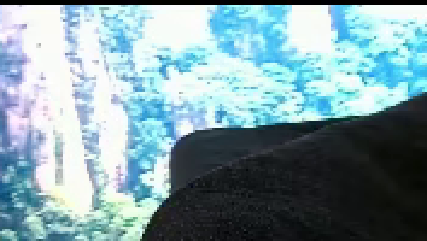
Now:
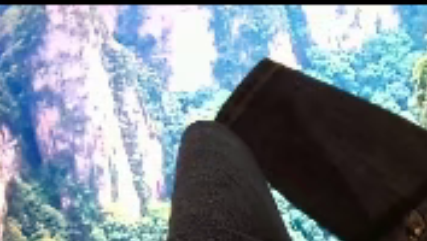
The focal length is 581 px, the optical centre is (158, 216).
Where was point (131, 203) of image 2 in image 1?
[81, 189]
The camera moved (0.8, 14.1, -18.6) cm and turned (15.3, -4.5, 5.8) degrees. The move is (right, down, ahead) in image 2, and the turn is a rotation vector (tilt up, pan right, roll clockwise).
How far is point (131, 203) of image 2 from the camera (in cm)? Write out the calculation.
In image 1: (81, 189)
Lens distortion: small
Without the rotation = (81, 189) rotated by (-15.3, 4.5, -5.8) degrees = (132, 352)
Parallax in y = 352 - 203 = 149 px
Pixels from centre = 352 - 216 = 136 px
Depth = (focal length × move down - pixels from centre × move ahead) / parallax = (581 × 14.1 - 136 × (-18.6)) / 149 = (8192.1 - (-2529.6)) / 149 = 10721.7 / 149 = 72.0 cm
